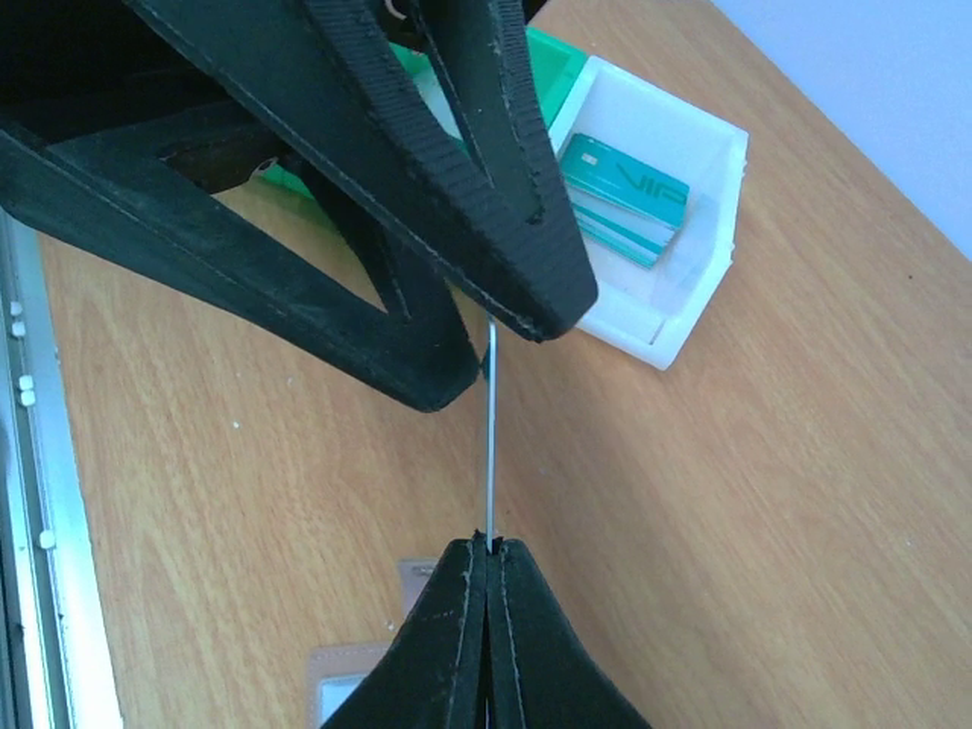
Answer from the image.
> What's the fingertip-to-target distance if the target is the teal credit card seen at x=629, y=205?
Approximately 13.8 inches
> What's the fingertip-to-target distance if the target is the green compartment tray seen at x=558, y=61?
Approximately 15.0 inches
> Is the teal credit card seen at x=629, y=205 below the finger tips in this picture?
No
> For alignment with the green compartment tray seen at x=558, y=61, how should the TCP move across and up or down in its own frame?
1.8 inches to the right, 3.1 inches up
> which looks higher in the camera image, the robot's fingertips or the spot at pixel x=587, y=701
The robot's fingertips
